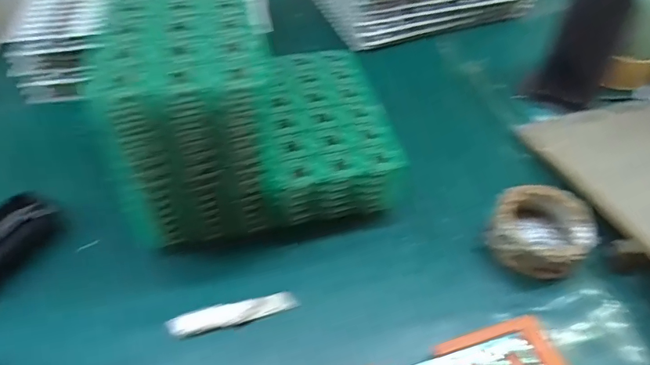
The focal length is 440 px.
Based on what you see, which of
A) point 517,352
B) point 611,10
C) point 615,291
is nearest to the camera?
point 517,352

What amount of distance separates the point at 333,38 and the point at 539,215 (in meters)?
0.399

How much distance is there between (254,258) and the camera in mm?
467

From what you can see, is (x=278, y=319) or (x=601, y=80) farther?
(x=601, y=80)

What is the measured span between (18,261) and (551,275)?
0.517 m

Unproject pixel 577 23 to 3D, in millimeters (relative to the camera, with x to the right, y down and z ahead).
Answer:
(319, -201, 552)

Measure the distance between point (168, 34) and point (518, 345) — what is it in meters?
0.370

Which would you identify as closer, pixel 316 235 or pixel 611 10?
pixel 316 235

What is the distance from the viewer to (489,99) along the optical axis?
23.28 inches

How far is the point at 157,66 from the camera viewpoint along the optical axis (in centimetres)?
30.5

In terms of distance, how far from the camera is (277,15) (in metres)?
0.654

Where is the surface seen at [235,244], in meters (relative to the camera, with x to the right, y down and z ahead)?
(-0.096, 0.067, 0.470)

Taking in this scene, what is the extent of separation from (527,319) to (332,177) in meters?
0.204

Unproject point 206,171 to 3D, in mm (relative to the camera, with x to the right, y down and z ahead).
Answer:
(-99, -9, 365)

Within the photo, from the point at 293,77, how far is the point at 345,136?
10.5cm

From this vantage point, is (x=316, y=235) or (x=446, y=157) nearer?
(x=316, y=235)

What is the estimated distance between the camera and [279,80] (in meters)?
0.476

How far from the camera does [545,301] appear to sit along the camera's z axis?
39.7 centimetres

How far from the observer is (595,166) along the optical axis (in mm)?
555

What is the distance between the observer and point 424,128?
60.6 cm

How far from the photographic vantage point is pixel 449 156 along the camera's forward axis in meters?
0.576

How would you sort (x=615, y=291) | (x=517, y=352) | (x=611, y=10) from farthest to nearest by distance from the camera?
(x=611, y=10), (x=615, y=291), (x=517, y=352)

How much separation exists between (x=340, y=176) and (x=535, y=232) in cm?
20.0
